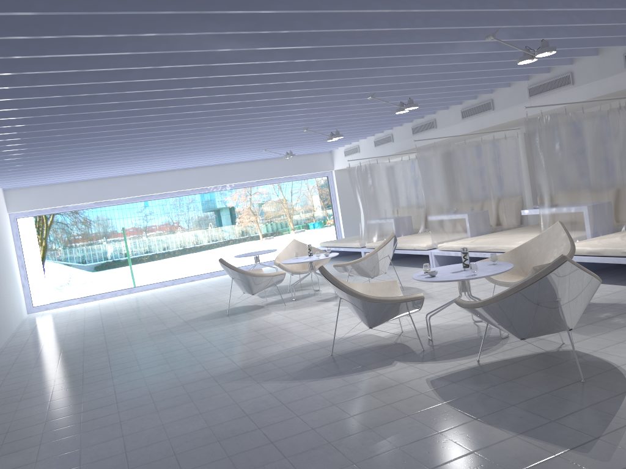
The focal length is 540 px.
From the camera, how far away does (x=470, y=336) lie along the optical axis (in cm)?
447

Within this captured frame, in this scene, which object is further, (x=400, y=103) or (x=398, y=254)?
(x=398, y=254)

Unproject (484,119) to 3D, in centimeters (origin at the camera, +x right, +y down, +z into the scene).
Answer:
(256, -172, 810)

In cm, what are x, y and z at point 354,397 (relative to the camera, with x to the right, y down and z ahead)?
(27, 105, 351)

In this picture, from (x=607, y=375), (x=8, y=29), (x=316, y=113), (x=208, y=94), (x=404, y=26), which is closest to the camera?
(x=8, y=29)

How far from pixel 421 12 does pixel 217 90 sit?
2109mm

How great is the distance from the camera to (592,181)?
6457 mm

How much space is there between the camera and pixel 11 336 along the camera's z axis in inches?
324

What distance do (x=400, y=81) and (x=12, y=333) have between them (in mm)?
7004

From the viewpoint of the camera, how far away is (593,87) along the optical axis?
20.8 ft

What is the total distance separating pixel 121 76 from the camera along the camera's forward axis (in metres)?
4.24

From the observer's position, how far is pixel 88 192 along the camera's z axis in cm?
1096

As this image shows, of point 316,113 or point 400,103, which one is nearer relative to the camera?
point 400,103

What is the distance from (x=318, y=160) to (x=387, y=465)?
1073 cm

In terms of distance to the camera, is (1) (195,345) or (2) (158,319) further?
(2) (158,319)

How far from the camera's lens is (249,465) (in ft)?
9.13

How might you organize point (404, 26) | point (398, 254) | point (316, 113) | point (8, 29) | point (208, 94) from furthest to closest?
point (398, 254)
point (316, 113)
point (208, 94)
point (404, 26)
point (8, 29)

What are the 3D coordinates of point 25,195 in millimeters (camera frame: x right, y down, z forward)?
(-5584, -754, 10525)

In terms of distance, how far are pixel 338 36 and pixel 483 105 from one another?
4517 mm

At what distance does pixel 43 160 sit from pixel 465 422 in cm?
710

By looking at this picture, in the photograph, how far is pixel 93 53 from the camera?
3509mm

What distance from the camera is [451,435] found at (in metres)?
2.77

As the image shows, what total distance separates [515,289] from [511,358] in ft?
2.46
